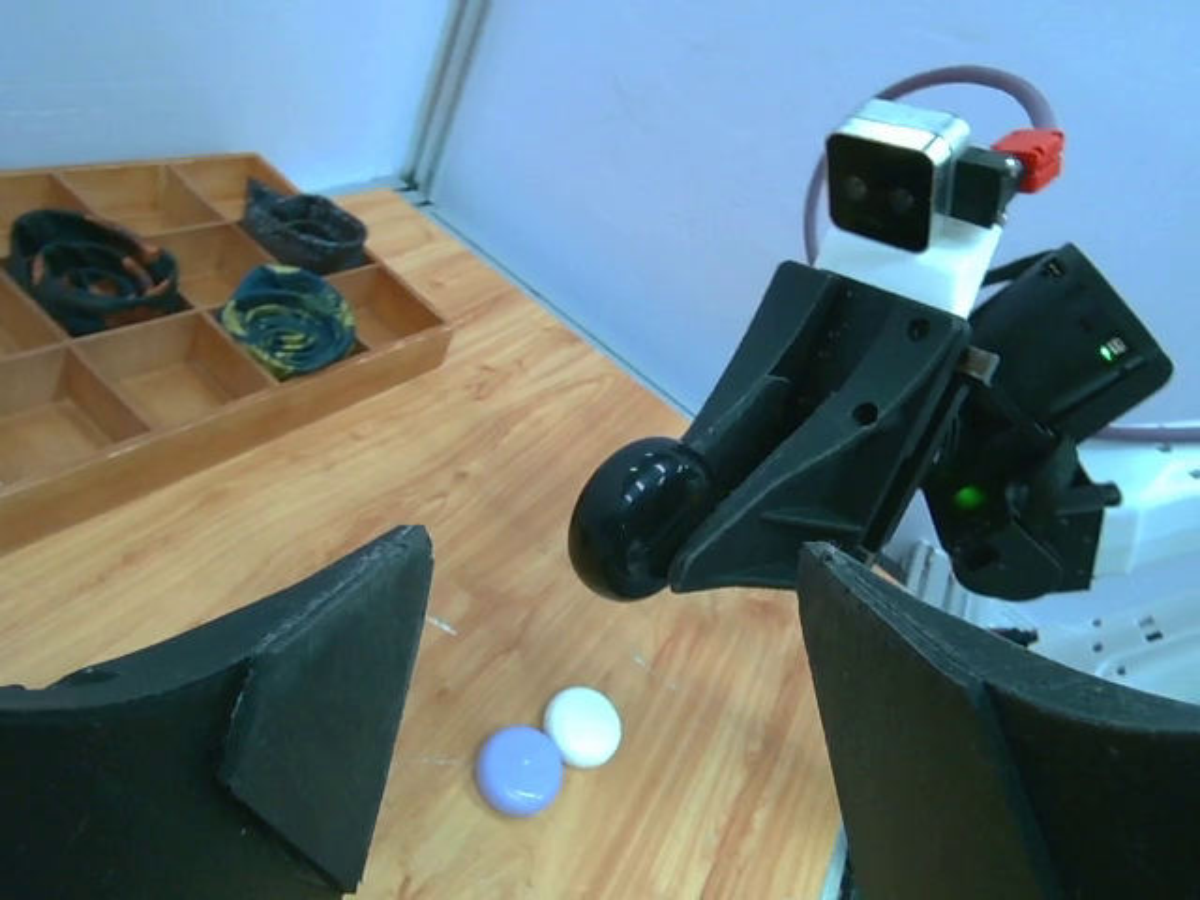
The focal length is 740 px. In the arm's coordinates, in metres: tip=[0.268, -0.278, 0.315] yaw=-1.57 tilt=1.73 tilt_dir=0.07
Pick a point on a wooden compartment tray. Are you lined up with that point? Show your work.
Wooden compartment tray: pixel (115, 413)
Going straight down, the gripper lands: below the picture
Error right in the picture ~ -0.218 m
Error up in the picture ~ 0.242 m
Picture right, in the arm's axes = (cos(yaw), sin(yaw)) = (cos(-1.57), sin(-1.57)) = (0.001, -1.000)
Picture up, in the arm's axes = (-sin(yaw), cos(yaw)) = (1.000, 0.001)
Move = error right * picture right + error up * picture up = -0.218 * (0.001, -1.000) + 0.242 * (1.000, 0.001) = (0.242, 0.218) m
Goal = tip + move = (0.268, -0.278) + (0.242, 0.218) = (0.510, -0.060) m
Length of the move = sqrt(0.242**2 + 0.218**2) = 0.326 m
Lined up (within 0.02 m)? 0.326 >= 0.02, so no
